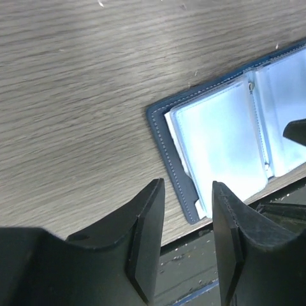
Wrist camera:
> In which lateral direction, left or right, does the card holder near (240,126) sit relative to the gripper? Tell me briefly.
Going by the photo, right.
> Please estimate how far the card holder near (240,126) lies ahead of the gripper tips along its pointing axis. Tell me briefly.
The card holder near (240,126): 6.3 centimetres.
